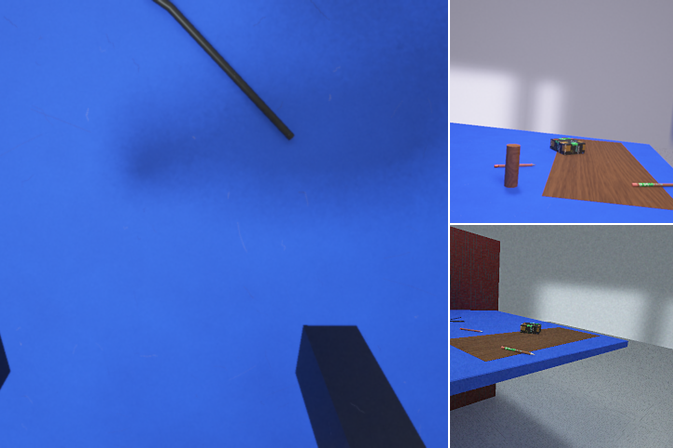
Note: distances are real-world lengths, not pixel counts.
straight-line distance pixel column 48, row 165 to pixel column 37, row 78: 3.8 cm
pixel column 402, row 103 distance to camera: 17.4 cm
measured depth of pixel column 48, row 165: 16.9 cm
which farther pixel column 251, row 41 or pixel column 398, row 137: Pixel column 398, row 137
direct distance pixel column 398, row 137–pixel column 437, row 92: 2.4 cm
